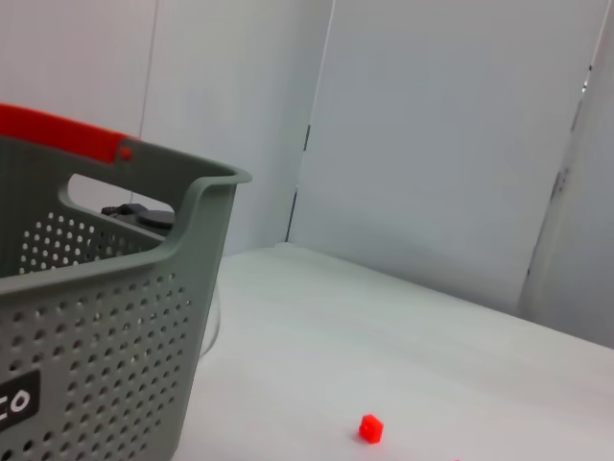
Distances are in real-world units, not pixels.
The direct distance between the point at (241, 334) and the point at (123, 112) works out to 0.264 metres.
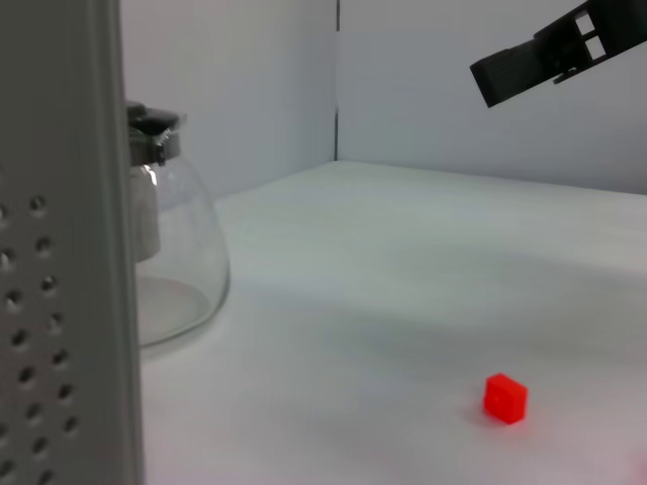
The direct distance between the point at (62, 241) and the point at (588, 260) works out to 0.408 metres.
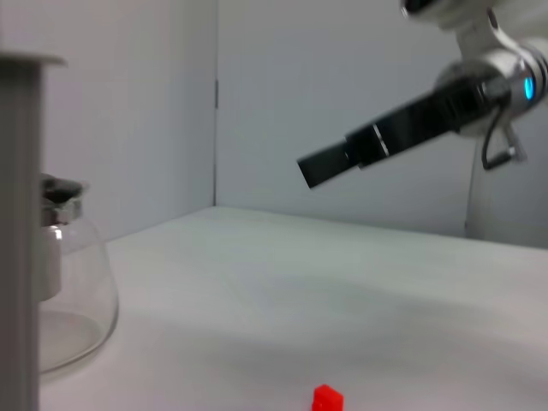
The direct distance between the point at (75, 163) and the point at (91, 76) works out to 0.098 metres.
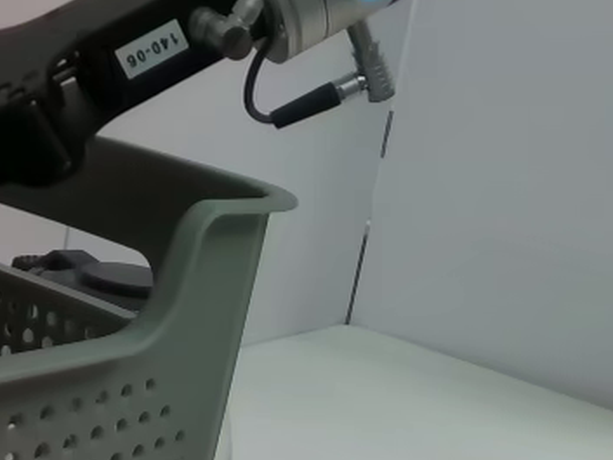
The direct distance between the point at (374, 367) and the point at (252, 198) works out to 0.583 metres.
